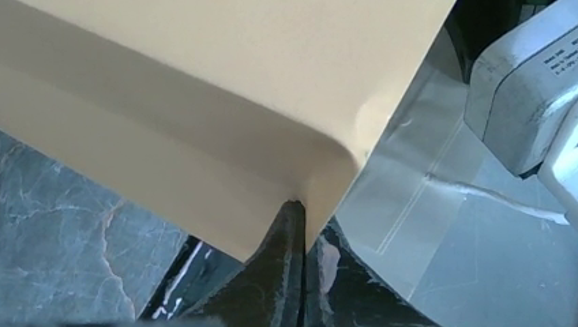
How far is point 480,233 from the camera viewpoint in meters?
0.521

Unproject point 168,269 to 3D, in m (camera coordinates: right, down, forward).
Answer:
(-0.073, 0.064, 0.364)

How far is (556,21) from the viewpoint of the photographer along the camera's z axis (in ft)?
0.475

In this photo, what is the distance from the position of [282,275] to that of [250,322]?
1.9 cm

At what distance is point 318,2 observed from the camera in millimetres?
124

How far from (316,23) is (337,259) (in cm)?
5.0

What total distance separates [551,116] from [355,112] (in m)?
0.059

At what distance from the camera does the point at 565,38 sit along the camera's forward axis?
0.142 meters

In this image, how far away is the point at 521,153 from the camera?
0.159 metres

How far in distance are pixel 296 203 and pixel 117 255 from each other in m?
0.240

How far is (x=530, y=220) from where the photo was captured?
1.848ft

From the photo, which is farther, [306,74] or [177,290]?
[177,290]

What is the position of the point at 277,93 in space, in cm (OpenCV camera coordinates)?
(-0.2, -1.4, 11.6)

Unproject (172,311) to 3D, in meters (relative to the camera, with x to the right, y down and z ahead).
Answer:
(-0.070, 0.089, 0.365)

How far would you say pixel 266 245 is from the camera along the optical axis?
0.356ft

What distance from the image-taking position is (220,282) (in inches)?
15.04

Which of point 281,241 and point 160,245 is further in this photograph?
point 160,245

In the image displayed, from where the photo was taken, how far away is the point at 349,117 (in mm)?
114

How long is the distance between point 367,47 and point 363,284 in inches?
2.01

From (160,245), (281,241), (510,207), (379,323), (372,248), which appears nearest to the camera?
(379,323)

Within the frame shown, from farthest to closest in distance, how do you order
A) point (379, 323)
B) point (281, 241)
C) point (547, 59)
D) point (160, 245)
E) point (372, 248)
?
point (372, 248)
point (160, 245)
point (547, 59)
point (281, 241)
point (379, 323)

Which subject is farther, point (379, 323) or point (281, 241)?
point (281, 241)

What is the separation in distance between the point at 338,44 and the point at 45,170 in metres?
0.252
